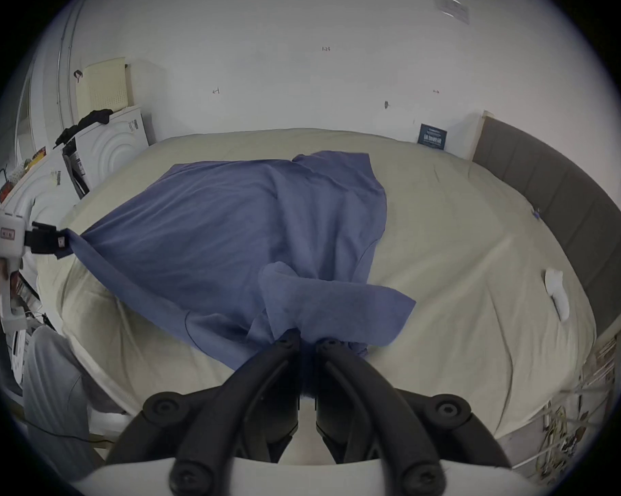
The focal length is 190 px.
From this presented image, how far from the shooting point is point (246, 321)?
17.6cm

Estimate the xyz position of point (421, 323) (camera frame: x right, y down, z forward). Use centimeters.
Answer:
(13.0, 8.9, 19.2)

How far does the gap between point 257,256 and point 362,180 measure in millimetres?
260

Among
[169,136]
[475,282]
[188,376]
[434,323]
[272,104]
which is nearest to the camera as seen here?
[188,376]

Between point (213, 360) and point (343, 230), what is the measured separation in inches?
8.57

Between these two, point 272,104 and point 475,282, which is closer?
point 475,282

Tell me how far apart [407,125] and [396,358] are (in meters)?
1.14

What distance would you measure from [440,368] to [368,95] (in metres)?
1.13

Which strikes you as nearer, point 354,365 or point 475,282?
point 354,365

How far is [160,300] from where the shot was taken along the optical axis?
0.578 ft

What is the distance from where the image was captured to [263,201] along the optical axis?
28.3 centimetres

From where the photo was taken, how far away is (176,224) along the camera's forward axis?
0.820 ft

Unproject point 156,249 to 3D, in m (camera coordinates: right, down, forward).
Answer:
(-0.222, 0.001, 0.223)

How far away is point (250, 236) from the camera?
0.805 ft

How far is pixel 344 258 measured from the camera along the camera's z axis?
0.23 m

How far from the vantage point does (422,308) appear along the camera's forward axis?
206mm

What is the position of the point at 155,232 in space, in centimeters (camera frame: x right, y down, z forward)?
(-24.1, -2.4, 23.8)

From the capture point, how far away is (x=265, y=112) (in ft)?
2.97

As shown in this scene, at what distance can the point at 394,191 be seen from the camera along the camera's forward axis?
1.305 feet

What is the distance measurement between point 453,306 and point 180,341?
33.7 cm

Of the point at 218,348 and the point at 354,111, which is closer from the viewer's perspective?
the point at 218,348

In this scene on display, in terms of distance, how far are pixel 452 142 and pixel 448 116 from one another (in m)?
0.16

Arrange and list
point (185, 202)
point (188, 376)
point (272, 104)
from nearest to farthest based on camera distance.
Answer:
point (188, 376), point (185, 202), point (272, 104)
